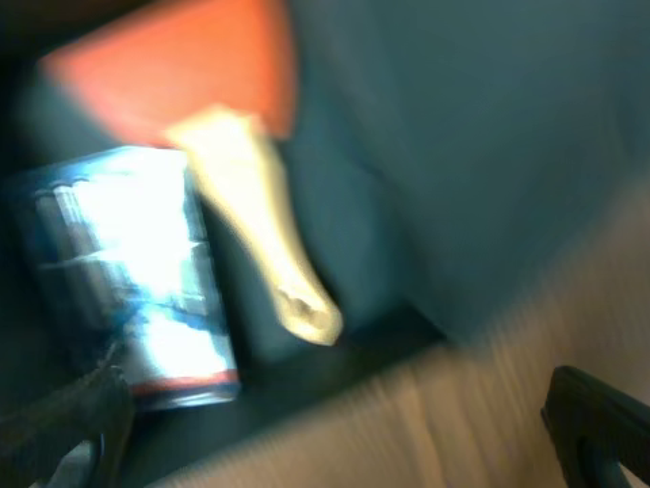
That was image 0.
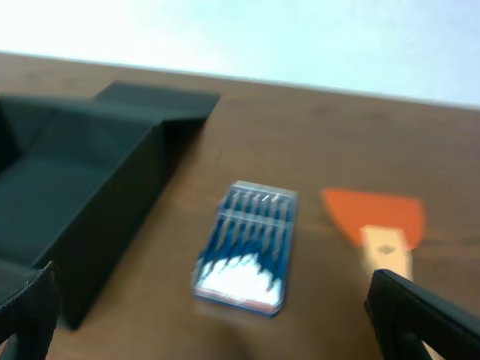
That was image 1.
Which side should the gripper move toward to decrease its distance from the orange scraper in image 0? Left.
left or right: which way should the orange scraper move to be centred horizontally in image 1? Left.
